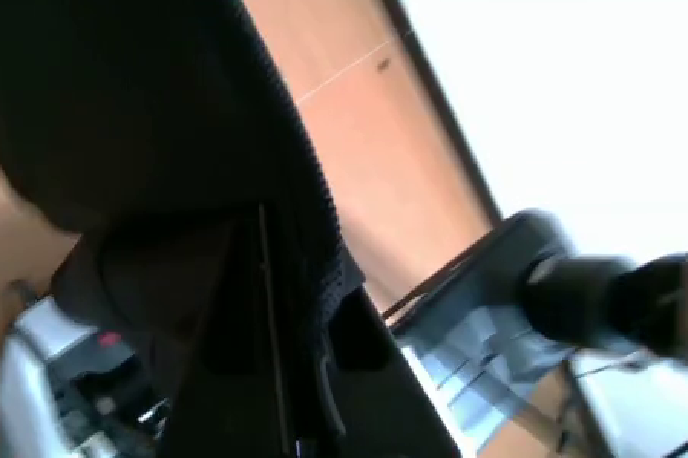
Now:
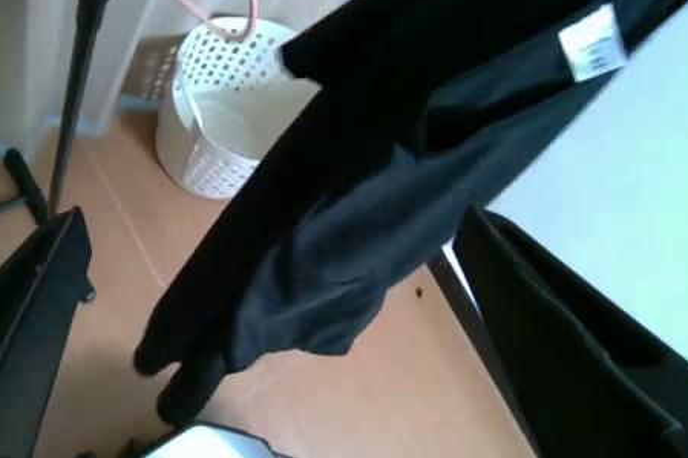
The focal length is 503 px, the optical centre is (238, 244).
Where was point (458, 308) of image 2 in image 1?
[423, 81]
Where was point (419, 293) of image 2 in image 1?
[382, 66]
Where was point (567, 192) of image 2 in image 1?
out of view
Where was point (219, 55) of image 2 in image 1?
out of view
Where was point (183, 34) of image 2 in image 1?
out of view
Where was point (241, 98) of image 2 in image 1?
out of view
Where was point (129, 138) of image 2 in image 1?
out of view
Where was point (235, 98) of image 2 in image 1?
out of view
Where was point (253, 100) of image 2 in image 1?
out of view
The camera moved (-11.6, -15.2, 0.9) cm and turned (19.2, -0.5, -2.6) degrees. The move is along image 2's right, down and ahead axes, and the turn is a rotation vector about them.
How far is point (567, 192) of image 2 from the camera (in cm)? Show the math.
In image 1: out of view, so can't triangulate
Depth by eye: about 123.2 cm
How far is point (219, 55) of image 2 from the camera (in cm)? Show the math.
In image 1: out of view, so can't triangulate
Depth by eye: about 131.7 cm
